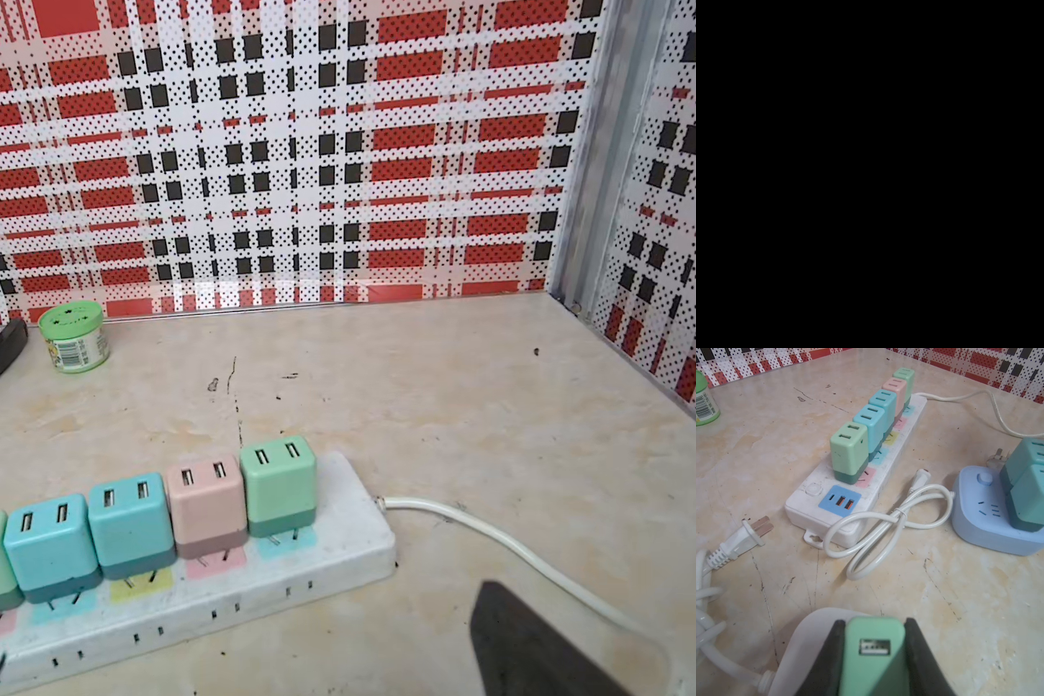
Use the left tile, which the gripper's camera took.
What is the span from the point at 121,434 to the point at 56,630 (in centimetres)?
19.0

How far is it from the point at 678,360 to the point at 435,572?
37.0 cm

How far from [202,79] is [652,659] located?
572 millimetres

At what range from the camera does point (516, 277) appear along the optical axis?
674mm

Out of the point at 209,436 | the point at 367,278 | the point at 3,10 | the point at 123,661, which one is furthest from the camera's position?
the point at 367,278

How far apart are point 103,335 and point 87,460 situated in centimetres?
16.2

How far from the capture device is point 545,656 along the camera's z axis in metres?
0.086

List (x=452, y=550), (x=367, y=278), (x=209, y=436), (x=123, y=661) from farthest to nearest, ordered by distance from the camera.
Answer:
(x=367, y=278) > (x=209, y=436) > (x=452, y=550) > (x=123, y=661)

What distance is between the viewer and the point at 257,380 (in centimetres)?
46.6

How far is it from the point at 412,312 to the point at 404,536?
0.304 meters

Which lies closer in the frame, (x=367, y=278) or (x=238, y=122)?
(x=238, y=122)

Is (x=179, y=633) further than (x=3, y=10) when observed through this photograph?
No

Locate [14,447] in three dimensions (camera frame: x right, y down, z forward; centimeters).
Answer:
(-28.8, 8.3, 36.5)

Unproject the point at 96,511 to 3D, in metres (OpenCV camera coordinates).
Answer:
(-0.128, 0.079, 0.225)

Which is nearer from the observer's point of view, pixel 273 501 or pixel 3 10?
pixel 273 501

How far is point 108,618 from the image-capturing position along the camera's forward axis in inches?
8.99

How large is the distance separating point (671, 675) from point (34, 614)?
31.3cm

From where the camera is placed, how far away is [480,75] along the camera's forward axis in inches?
22.25

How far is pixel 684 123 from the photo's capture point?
52.7cm

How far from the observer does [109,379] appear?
17.94 inches

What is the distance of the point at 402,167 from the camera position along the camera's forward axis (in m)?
0.602

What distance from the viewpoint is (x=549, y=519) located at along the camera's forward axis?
0.349 meters

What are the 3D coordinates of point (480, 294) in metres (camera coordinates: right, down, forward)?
(0.158, -0.064, 0.676)
